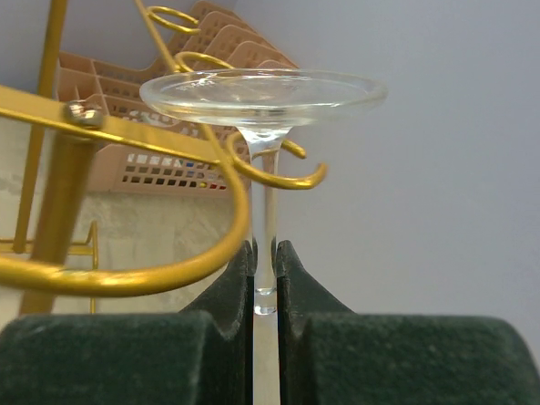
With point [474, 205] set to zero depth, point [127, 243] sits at 12.8 cm.
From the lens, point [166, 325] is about 3.4 cm away.
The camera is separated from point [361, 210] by 49.5 cm.
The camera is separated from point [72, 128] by 8.4 cm.
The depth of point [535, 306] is 32.8 cm.
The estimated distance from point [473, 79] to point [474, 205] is 13.8 cm.
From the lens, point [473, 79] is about 39.1 cm away.
